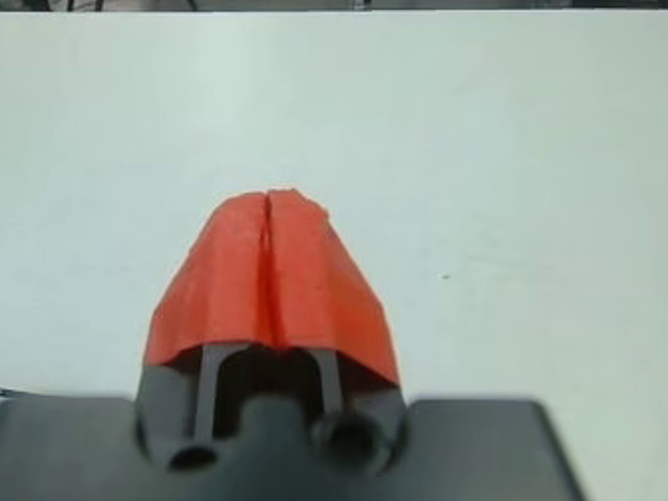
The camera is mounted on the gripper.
> Range to pixel (142, 205)?
A. 70.1 centimeters
B. 135.6 centimeters
C. 18.7 centimeters
D. 36.2 centimeters
D
> Which lies at a shorter distance from the camera: pixel (645, 378) or pixel (134, 52)?
A. pixel (134, 52)
B. pixel (645, 378)
B
> Does pixel (649, 331) lie beyond 50 centimeters of the camera?
A. Yes
B. No
B
> Give me the depth of pixel (120, 52).
A. 27.3 centimeters
B. 57.3 centimeters
B
> What's the z-distance of pixel (46, 299) from the camera?
A. 29.7 centimeters
B. 20.5 centimeters
C. 43.1 centimeters
D. 14.2 centimeters
A
> Give me the depth of pixel (641, 317).
A. 28.2 centimeters
B. 12.3 centimeters
C. 18.6 centimeters
A
> how far away is pixel (641, 317) from pixel (142, 205)
A. 27.5 centimeters
B. 17.9 centimeters
A
